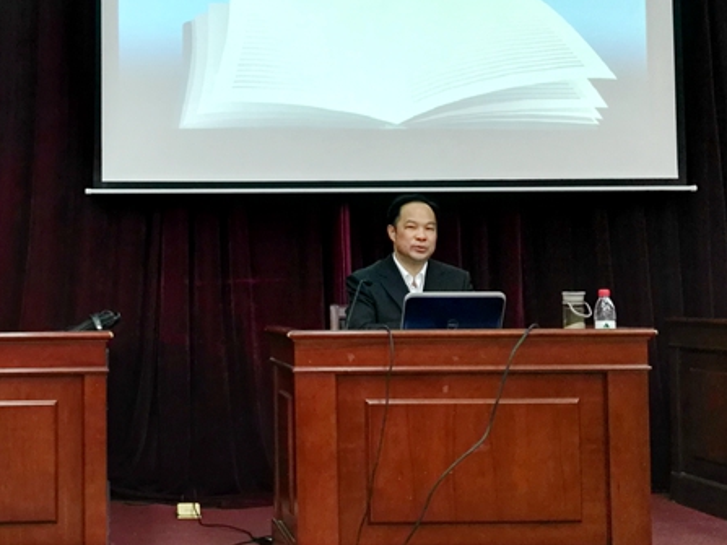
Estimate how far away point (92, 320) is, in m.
2.823
